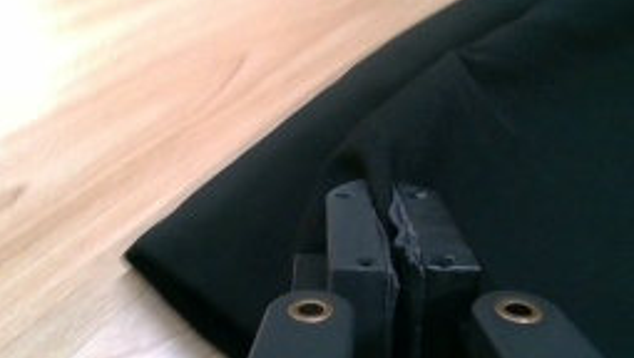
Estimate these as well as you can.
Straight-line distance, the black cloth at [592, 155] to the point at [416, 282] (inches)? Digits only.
6.5
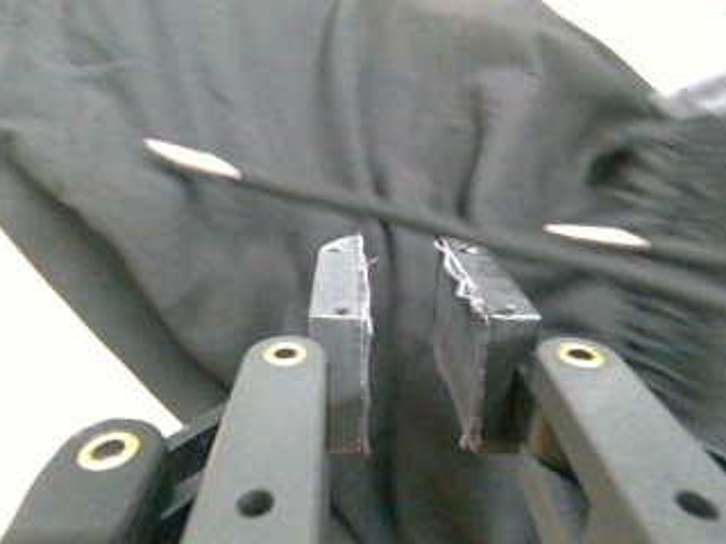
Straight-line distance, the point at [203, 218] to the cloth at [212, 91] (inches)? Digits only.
2.3
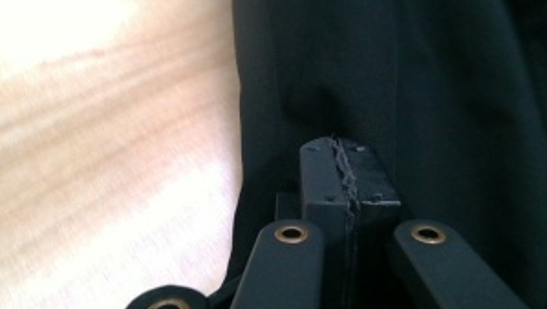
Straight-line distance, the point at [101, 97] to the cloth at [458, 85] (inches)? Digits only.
4.8
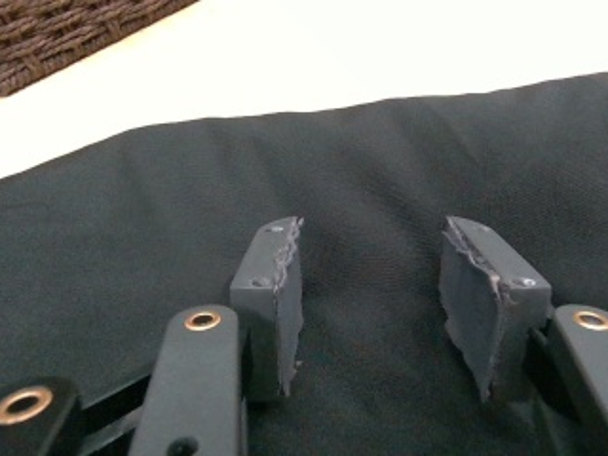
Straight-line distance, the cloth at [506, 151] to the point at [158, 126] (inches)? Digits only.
6.5
